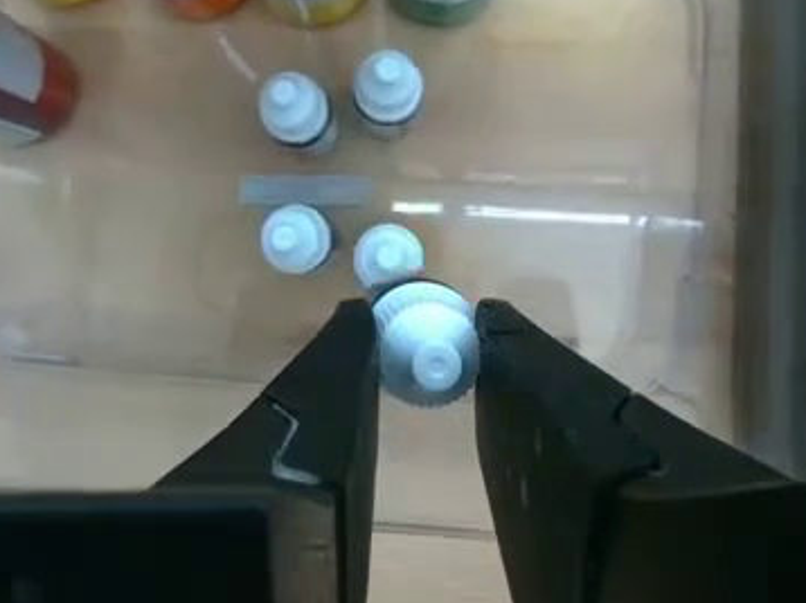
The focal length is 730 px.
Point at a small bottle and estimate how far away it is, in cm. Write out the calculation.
Pixel: (388, 88)
Edges: (354, 94), (422, 94)
Apparent size = 422 − 354 = 68 px
Physical size ≈ 1.7 cm
Depth = focal length × physical size ÷ apparent size = 730 × 1.7 ÷ 68 = 18.2 cm
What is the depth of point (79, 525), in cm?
3.4
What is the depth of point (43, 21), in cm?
23.3
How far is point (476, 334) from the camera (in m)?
0.101
